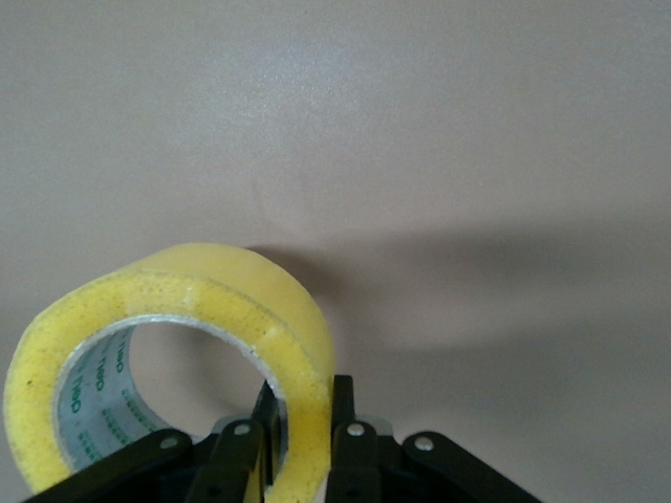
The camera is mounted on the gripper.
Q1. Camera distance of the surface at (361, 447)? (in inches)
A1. 4.3 in

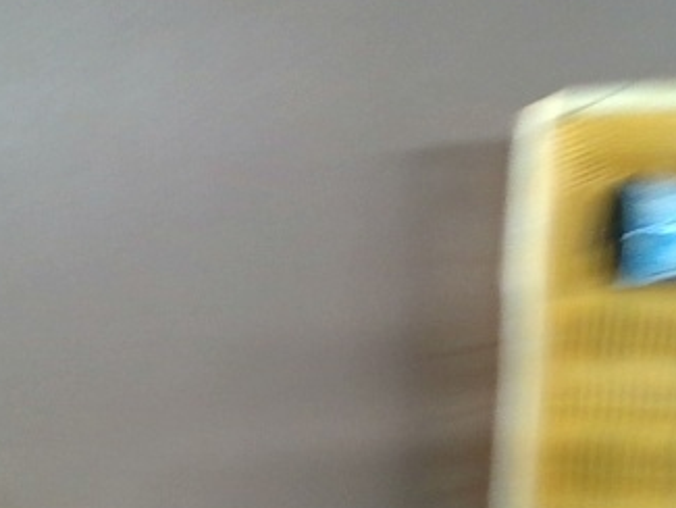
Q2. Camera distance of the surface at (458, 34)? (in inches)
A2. 14.7 in

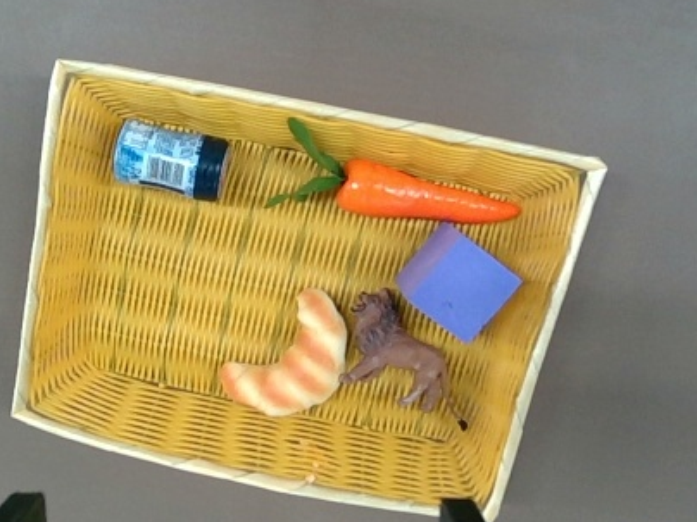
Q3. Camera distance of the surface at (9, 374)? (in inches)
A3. 20.1 in

